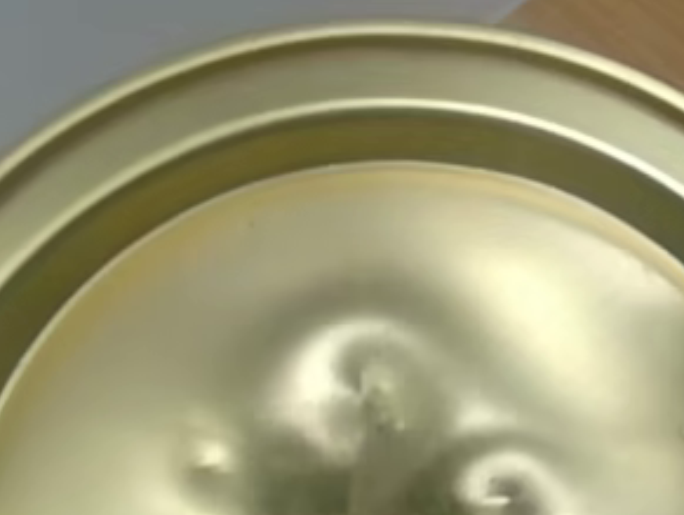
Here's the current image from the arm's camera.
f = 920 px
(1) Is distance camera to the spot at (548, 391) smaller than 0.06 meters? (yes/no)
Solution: No
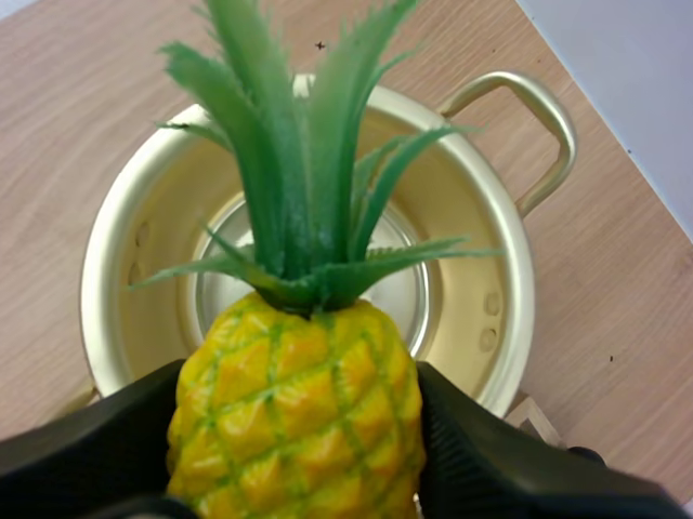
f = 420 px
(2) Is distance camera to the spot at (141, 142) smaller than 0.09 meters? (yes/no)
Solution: No
